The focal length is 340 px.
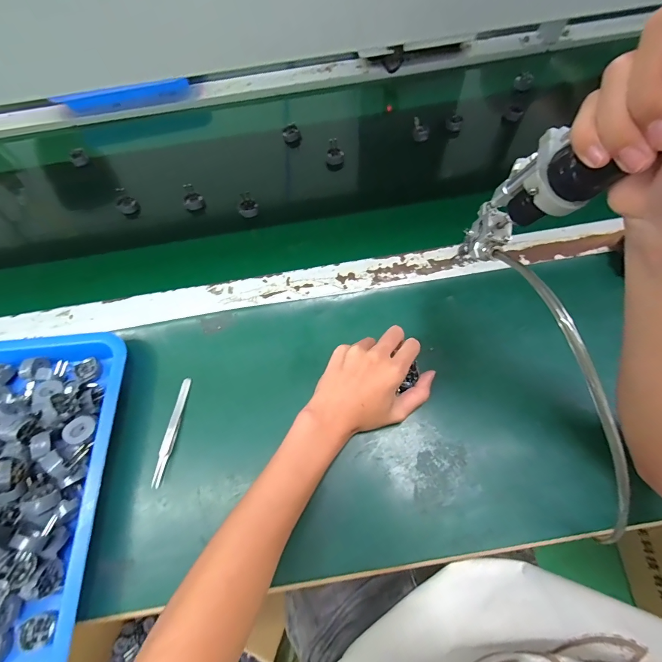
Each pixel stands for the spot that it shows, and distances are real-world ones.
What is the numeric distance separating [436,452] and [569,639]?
180 millimetres

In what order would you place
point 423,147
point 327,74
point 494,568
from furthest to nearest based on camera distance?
1. point 423,147
2. point 327,74
3. point 494,568

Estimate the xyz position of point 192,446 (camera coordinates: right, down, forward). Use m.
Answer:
(-0.149, 0.125, 0.370)

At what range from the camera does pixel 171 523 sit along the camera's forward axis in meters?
0.340

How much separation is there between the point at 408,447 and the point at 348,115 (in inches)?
27.78

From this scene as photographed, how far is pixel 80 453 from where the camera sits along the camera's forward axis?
13.79 inches

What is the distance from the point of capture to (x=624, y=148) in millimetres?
157

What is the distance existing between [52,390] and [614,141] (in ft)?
1.635

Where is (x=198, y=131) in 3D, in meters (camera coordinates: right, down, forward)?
(-0.276, -0.417, 0.716)

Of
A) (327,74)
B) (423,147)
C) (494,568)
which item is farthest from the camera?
(423,147)

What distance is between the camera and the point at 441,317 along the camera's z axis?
0.415 metres

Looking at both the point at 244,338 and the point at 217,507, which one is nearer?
the point at 217,507

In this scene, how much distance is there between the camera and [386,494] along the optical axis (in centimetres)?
33.8

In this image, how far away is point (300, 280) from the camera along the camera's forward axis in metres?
0.452

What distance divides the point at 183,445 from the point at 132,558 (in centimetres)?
10.8

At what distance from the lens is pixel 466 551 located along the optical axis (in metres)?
0.312

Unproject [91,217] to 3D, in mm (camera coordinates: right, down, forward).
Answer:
(-835, -396, 1196)

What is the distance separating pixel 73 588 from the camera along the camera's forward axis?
0.297 m

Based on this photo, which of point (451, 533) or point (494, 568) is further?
point (494, 568)

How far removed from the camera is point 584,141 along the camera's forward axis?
0.170 metres

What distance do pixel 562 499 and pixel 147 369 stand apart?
0.458m

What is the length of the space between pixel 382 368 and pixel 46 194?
4.228ft

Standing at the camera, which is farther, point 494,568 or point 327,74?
point 327,74
